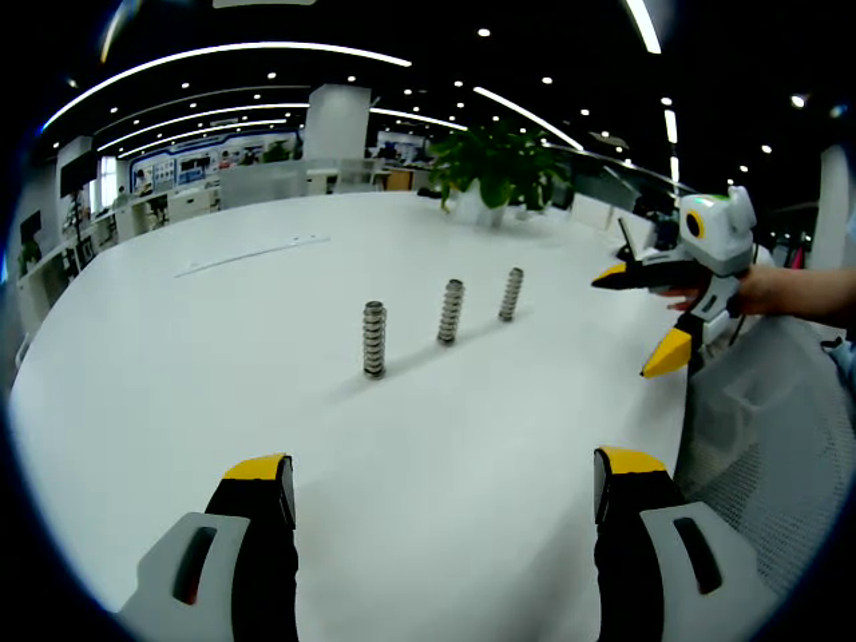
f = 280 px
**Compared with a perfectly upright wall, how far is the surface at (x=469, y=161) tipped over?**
4 degrees

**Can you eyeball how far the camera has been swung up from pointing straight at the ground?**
58 degrees

